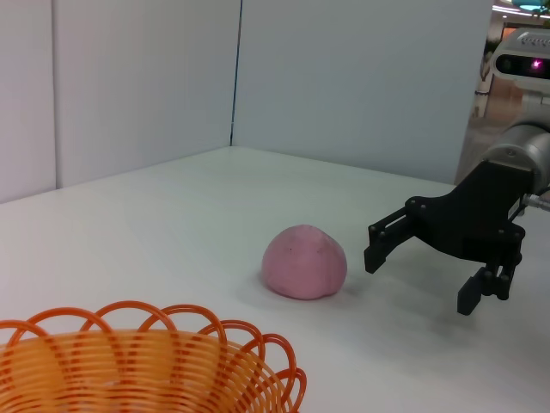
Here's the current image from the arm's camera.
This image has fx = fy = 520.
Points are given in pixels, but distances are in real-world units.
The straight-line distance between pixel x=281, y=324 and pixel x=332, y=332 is 3.3cm.
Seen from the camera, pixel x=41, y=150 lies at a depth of 54.1cm.
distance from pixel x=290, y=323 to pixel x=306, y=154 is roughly 52.4cm
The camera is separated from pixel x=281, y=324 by 34.6cm.
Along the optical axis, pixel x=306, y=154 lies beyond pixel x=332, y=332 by 50.2cm.
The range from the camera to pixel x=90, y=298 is 35.5cm.
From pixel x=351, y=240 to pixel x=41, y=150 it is 32.8cm.
